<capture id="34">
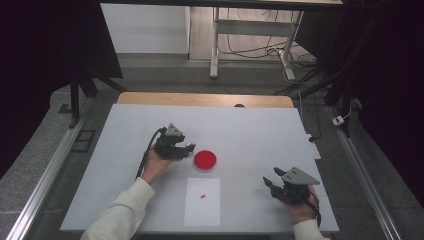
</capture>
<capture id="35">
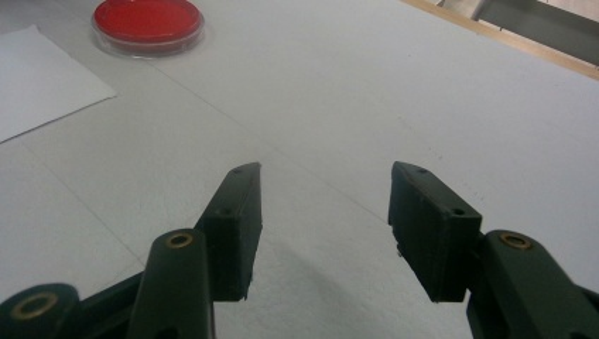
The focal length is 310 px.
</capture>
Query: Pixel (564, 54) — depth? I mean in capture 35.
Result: 1339mm
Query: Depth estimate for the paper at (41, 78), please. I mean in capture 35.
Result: 194mm
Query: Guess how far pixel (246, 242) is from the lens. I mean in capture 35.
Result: 79mm
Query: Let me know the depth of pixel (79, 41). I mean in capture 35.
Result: 225mm
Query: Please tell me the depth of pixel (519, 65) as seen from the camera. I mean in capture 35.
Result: 303mm
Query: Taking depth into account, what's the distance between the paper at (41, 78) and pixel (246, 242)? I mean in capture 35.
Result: 205mm
